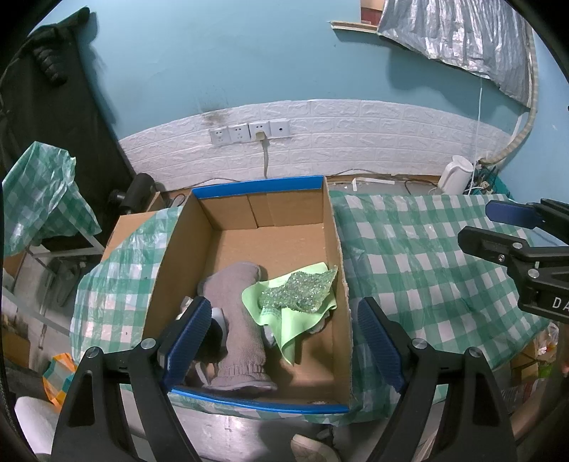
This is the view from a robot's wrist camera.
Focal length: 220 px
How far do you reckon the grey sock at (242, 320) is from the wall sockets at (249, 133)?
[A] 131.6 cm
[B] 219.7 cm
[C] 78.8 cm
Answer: C
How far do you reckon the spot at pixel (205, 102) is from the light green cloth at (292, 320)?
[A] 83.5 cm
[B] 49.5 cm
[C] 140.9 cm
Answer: A
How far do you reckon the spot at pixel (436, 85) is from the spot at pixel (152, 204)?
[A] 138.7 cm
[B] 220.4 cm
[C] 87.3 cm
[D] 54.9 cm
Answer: A
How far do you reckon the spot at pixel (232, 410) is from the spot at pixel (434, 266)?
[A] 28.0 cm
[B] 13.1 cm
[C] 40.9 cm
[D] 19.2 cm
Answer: C
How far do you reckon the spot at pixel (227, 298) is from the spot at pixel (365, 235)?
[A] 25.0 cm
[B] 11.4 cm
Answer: A
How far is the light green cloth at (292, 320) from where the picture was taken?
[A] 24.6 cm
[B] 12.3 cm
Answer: A
